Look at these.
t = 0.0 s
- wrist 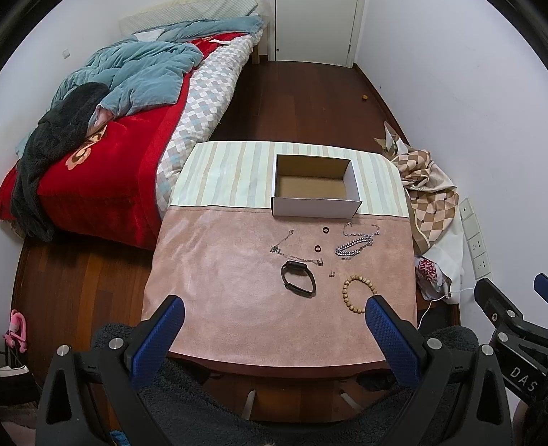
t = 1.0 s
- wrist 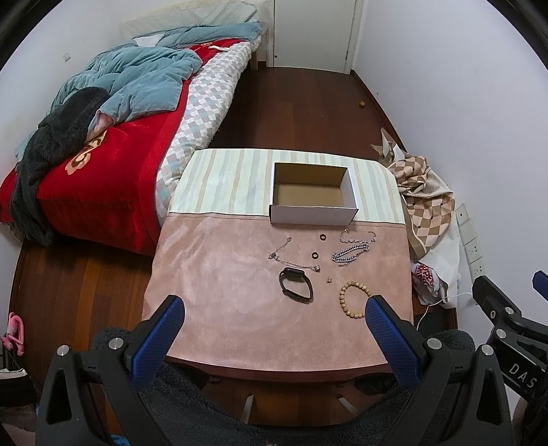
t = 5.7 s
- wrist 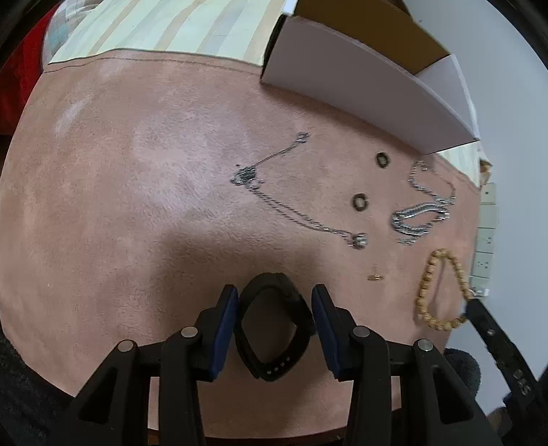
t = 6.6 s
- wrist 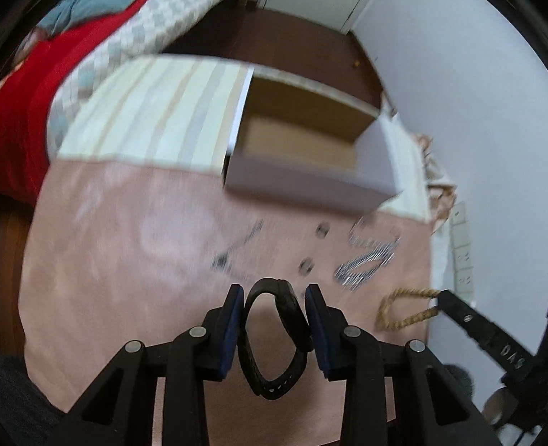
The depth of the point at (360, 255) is 25.0 cm.
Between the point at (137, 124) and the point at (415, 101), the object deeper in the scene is the point at (415, 101).
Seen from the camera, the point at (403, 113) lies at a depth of 97.1 cm.
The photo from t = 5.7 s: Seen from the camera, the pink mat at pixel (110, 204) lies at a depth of 11.9 cm.
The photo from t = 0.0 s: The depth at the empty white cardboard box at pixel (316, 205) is 42.7 cm.
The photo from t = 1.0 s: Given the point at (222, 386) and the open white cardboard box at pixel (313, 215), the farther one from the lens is the point at (222, 386).
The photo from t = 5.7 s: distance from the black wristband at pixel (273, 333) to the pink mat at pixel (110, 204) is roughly 14.6 cm
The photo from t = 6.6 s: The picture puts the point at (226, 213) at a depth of 21.7 cm.
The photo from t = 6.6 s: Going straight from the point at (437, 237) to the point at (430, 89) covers 75.8 cm.
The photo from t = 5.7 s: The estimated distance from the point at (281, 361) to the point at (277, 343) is 1.8 cm.
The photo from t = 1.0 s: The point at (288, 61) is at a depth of 190.7 cm.
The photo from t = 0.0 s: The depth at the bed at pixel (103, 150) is 51.6 cm.
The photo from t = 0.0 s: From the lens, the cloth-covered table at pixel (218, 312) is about 37.0 cm away.
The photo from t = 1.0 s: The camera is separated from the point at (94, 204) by 50.8 cm.
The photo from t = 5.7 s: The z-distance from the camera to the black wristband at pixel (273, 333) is 14.5 cm.
